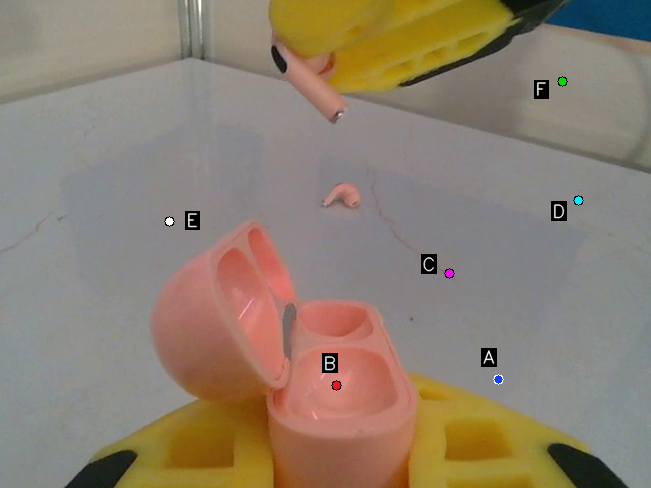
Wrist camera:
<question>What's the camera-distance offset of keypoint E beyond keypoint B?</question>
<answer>0.264 meters.</answer>
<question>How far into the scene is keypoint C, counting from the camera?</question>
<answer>0.313 meters.</answer>
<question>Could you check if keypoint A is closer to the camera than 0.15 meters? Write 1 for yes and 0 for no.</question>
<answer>0</answer>
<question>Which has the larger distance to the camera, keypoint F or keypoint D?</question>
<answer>Keypoint F.</answer>
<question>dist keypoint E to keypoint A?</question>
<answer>0.240 meters.</answer>
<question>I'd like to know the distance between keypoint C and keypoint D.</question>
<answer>0.202 meters.</answer>
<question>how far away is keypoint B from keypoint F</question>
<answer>0.605 meters.</answer>
